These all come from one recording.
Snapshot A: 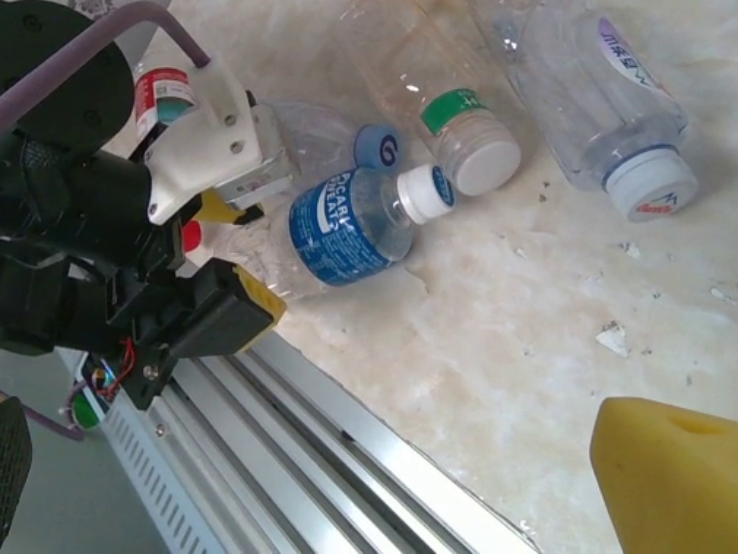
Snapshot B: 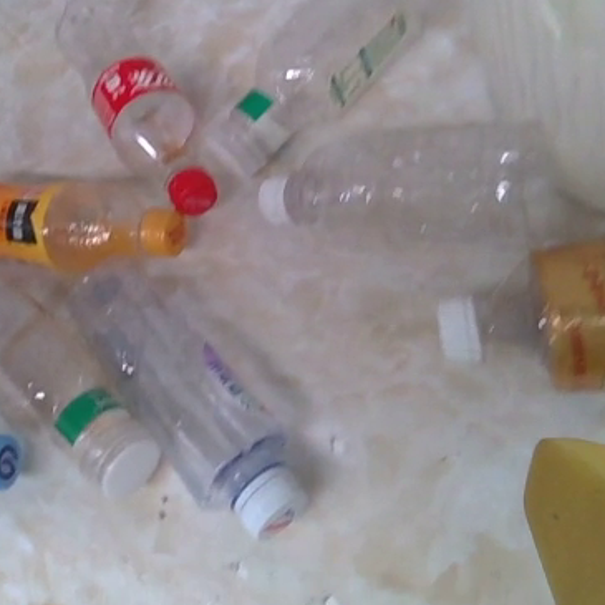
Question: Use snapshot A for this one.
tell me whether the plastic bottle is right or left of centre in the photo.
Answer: Right.

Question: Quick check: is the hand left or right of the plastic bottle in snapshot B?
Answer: Right.

